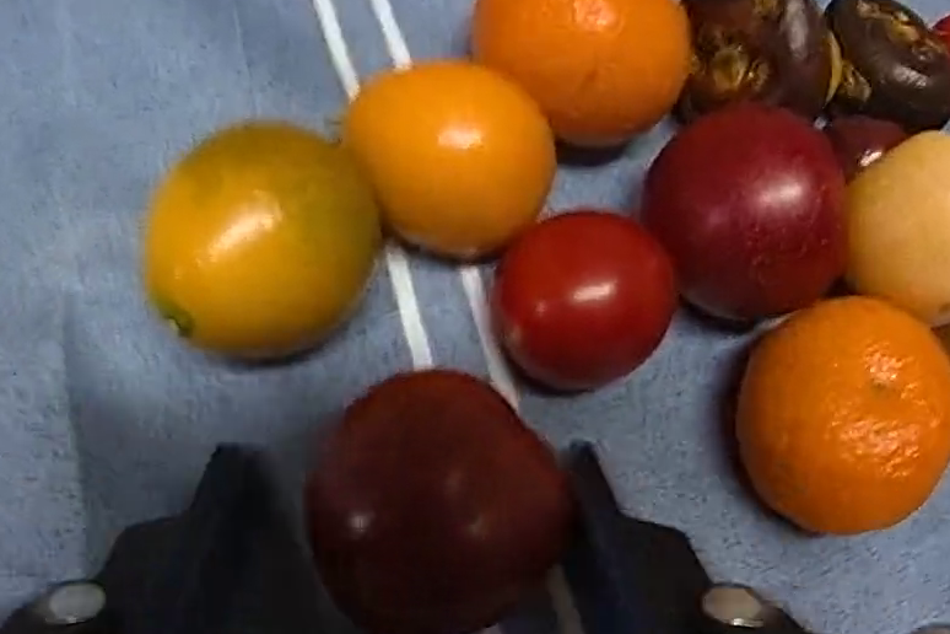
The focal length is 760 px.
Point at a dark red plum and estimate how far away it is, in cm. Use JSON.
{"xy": [436, 500], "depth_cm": 9.2}
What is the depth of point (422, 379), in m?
0.11
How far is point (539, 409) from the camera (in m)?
0.13
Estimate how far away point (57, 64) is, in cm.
15.0
